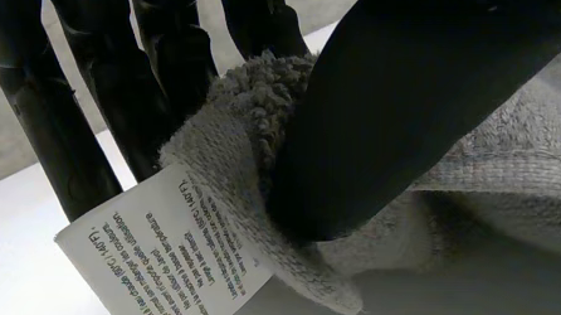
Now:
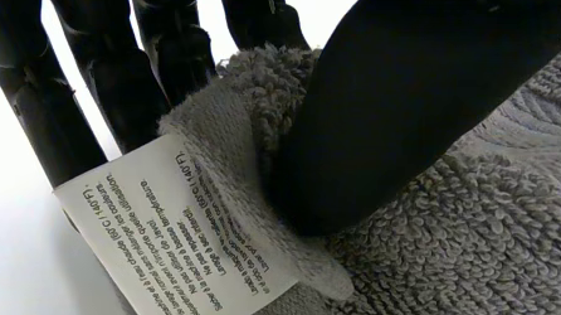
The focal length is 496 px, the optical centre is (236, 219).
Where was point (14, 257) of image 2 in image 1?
out of view
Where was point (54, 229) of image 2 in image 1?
out of view
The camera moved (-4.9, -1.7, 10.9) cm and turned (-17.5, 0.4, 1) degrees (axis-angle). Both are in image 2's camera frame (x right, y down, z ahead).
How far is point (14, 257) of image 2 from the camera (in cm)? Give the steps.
In image 1: out of view, so can't triangulate
Depth ≈ 17.9 cm
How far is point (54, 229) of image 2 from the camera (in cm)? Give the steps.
In image 1: out of view, so can't triangulate
Depth ≈ 18.1 cm
